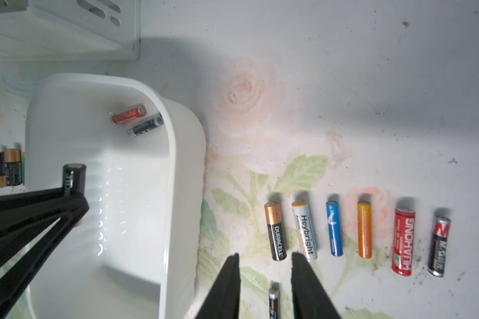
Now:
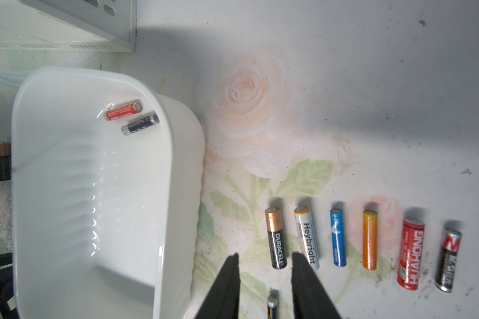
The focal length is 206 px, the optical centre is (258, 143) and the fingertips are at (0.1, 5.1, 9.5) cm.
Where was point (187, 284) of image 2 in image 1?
[191, 279]
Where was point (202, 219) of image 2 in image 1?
[205, 215]
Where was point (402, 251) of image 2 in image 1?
[395, 239]
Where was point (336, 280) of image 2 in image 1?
[334, 270]
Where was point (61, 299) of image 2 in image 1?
[70, 297]
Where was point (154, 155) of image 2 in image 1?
[159, 156]
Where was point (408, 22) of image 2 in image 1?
[392, 24]
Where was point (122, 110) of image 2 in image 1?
[127, 114]
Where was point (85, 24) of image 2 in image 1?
[94, 34]
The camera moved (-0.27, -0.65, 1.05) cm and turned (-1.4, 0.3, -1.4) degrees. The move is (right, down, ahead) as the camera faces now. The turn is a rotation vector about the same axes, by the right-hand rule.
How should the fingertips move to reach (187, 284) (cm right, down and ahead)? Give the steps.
Match in image 1: (191, 279)
Lens distortion: small, but non-square pixels can throw off triangulation
Estimated depth ≈ 20.0 cm
Right of the camera ≈ -6.9 cm
Down from the camera ≈ 12.7 cm
Offset = (right, down, depth) - fingertips = (-6.9, 12.7, 20.0) - (0.1, 5.1, 9.5) = (-7.0, 7.6, 10.5) cm
If I closed now, would that point be between the fingertips? no
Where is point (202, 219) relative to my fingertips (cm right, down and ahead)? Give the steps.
Match in image 1: (205, 215)
Lens distortion: small, but non-square pixels can throw off triangulation
Estimated depth ≈ 21.0 cm
Right of the camera ≈ -5.7 cm
Down from the camera ≈ 7.2 cm
Offset = (right, down, depth) - fingertips = (-5.7, 7.2, 21.0) - (0.1, 5.1, 9.5) = (-5.8, 2.1, 11.5) cm
If I closed now, would that point be between the fingertips? no
